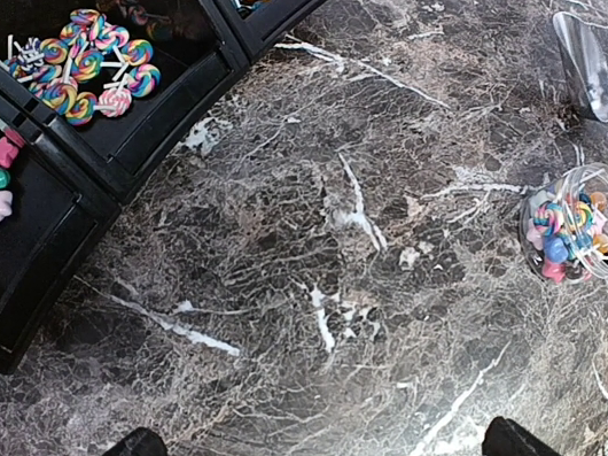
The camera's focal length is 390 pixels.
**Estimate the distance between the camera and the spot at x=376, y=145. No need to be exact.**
around 27 centimeters

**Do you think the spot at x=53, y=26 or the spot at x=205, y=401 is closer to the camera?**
the spot at x=205, y=401

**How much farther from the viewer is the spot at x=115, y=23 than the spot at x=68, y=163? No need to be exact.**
around 9 centimeters

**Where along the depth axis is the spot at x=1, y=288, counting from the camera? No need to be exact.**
around 20 centimeters

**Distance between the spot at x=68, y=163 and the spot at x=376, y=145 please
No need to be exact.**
around 20 centimeters

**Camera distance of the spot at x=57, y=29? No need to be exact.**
around 25 centimeters

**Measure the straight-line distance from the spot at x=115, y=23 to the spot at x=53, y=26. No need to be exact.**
around 5 centimeters

